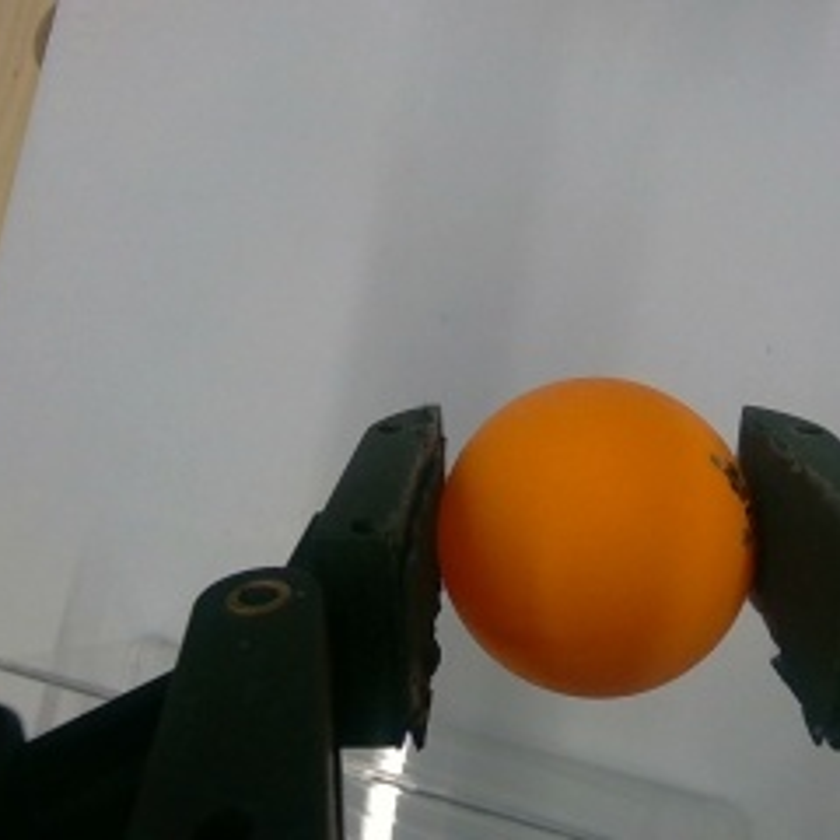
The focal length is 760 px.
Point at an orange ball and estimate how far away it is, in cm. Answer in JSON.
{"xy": [593, 533], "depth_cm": 7.4}
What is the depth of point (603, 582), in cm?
7.4
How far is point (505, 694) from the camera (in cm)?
28.4
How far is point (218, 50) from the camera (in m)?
0.361
